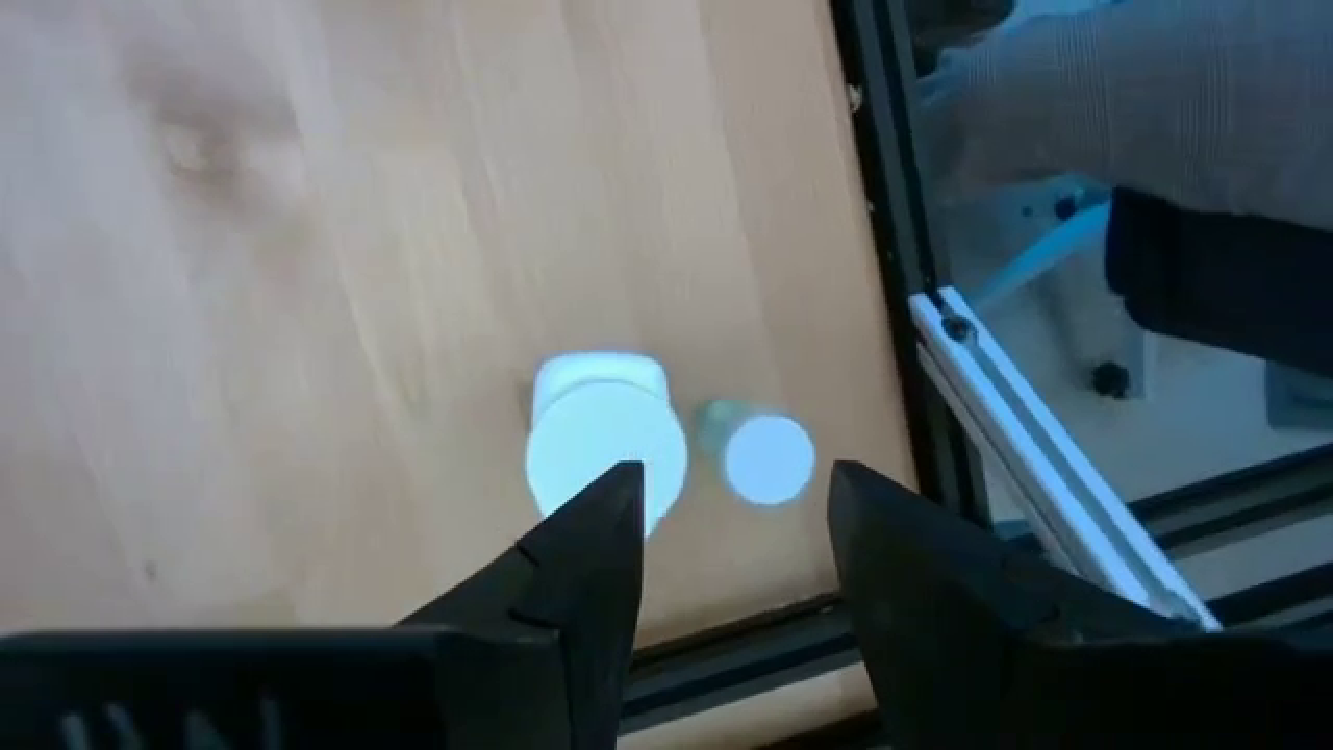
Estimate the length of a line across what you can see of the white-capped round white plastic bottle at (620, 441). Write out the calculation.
True size ~ 3.7 cm
Endpoints: (533, 431), (686, 449)
Size in pixels = sqrt((686 - 533)**2 + (449 - 431)**2) = 154 px
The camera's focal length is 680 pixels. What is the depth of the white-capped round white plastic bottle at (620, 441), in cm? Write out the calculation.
Distance from the camera = focal length * true size / size in pixels = 680 * 3.7 / 154 = 16.3 cm
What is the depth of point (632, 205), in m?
0.242
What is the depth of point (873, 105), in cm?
25.0
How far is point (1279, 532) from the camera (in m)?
0.274
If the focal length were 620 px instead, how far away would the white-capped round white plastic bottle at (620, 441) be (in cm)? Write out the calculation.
Distance from the camera = focal length * true size / size in pixels = 620 * 3.7 / 154 = 14.9 cm
